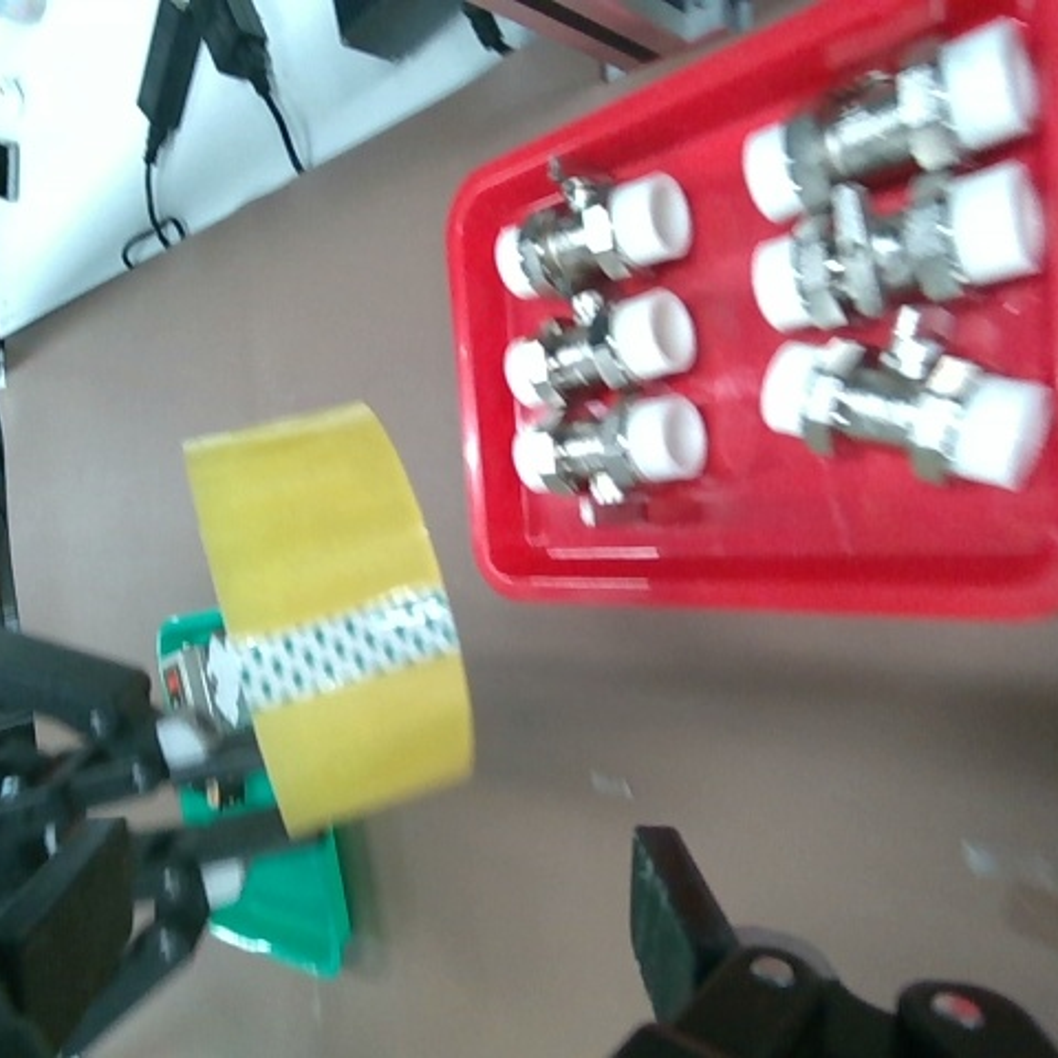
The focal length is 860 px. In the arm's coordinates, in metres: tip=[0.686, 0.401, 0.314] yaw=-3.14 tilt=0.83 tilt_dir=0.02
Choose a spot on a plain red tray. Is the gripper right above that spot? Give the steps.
Plain red tray: pixel (781, 527)
Going straight down, the gripper lands at: (916, 611)
Offset right in the picture ~ -0.070 m
Offset up in the picture ~ 0.028 m
Picture right, in the arm's axes = (cos(yaw), sin(yaw)) = (cos(-3.14), sin(-3.14)) = (-1.000, -0.002)
Picture up, in the arm's axes = (-sin(yaw), cos(yaw)) = (0.002, -1.000)
Move = offset right * picture right + offset up * picture up = -0.070 * (-1.000, -0.002) + 0.028 * (0.002, -1.000) = (0.070, -0.028) m
Goal = tip + move = (0.686, 0.401) + (0.070, -0.028) = (0.756, 0.373) m
Distance to move = sqrt(0.070**2 + (-0.028)**2) = 0.075 m
Lined up (within 0.02 m)? 0.075 >= 0.02, so no
